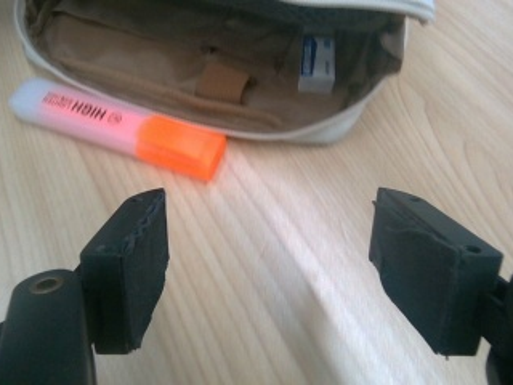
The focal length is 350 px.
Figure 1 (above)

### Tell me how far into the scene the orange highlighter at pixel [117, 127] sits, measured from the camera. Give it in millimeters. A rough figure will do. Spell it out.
One hundred seventy-five millimetres

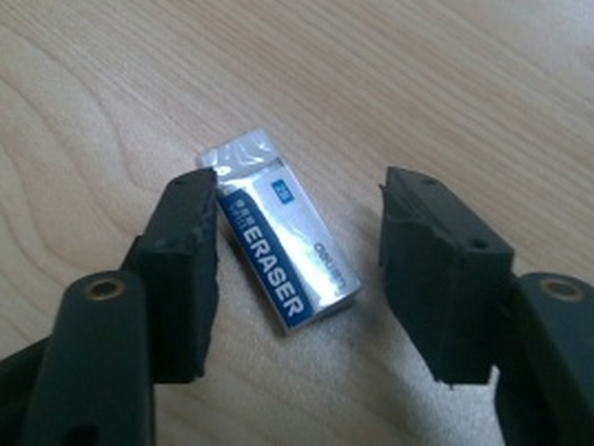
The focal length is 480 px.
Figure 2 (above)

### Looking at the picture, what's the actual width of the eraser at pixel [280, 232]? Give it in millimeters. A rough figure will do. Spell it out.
Nineteen millimetres

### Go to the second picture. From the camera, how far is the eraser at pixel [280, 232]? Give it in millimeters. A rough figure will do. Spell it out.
One hundred five millimetres

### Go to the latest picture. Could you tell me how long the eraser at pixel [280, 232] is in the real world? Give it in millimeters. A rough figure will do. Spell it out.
Forty-five millimetres

